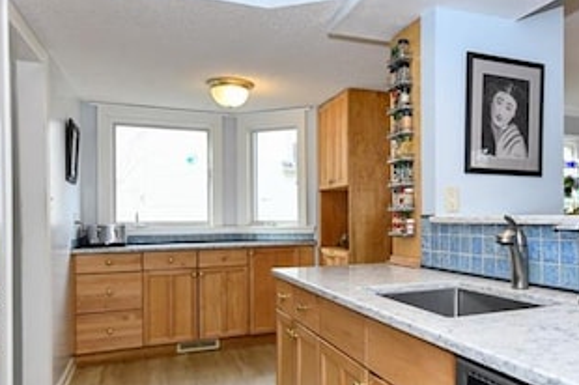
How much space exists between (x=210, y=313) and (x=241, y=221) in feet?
3.54

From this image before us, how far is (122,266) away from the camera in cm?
420

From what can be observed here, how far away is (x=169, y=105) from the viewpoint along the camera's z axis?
4.93 m

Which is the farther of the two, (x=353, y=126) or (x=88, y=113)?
(x=88, y=113)

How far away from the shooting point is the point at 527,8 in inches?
85.2

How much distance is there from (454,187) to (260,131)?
10.2 ft

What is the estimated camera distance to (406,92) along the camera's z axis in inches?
97.8

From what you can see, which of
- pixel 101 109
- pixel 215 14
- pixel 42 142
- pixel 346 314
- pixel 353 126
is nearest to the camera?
pixel 346 314

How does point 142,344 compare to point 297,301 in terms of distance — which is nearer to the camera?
point 297,301

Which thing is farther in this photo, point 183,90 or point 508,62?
point 183,90

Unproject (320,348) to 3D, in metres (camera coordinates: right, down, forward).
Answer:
(0.12, 0.56, 1.82)

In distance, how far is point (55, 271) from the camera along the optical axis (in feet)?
11.1

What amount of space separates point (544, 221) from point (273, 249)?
3.22 metres

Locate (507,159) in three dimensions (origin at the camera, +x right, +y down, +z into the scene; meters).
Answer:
(1.06, -0.16, 2.31)

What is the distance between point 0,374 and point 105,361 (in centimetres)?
202

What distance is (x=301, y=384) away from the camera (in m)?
2.03

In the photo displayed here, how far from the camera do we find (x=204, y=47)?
3164 mm

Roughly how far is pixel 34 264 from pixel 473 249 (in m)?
2.47

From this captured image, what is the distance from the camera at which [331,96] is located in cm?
432

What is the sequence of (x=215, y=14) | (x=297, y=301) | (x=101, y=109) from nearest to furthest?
(x=297, y=301)
(x=215, y=14)
(x=101, y=109)

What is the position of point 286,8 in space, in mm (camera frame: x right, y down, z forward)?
(9, -888, 2499)

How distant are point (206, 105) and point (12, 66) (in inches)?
75.6

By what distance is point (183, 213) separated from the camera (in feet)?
16.7
